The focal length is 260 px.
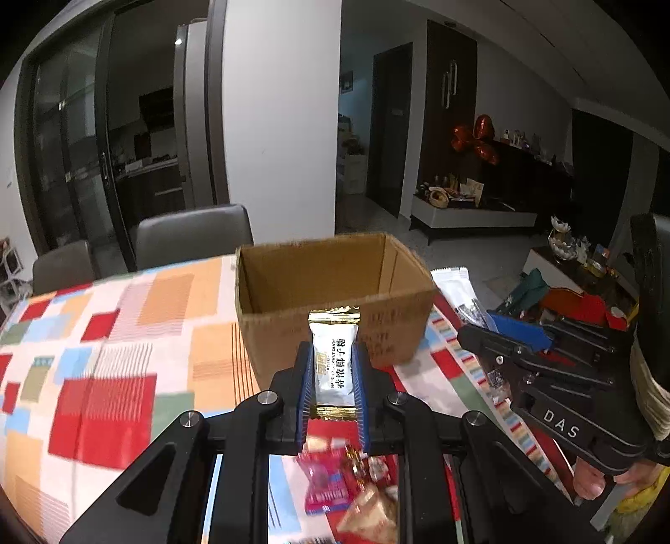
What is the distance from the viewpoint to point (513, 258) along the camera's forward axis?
7.324 feet

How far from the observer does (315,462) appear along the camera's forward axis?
0.762 ft

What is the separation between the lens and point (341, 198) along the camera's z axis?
11.129ft

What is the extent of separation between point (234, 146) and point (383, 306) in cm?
123.2

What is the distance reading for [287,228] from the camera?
147.3cm

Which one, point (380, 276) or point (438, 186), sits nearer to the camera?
point (380, 276)

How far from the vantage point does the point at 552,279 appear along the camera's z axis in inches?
53.68

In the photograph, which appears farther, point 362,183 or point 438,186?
point 362,183

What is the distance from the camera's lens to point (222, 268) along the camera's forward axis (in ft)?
1.92

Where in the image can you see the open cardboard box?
[331, 301]

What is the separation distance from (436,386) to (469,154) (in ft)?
8.96

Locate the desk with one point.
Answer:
[105, 335]

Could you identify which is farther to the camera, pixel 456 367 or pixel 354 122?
pixel 354 122

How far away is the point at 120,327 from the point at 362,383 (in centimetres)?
55.6

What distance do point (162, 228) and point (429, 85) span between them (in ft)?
8.14

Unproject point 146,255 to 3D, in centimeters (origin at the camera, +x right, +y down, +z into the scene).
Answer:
(-54.9, -8.6, 61.7)

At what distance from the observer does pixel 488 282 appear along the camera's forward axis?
185.5 cm

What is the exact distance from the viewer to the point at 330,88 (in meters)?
1.05

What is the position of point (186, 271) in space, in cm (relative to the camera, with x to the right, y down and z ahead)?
(-36.6, -3.4, 57.3)
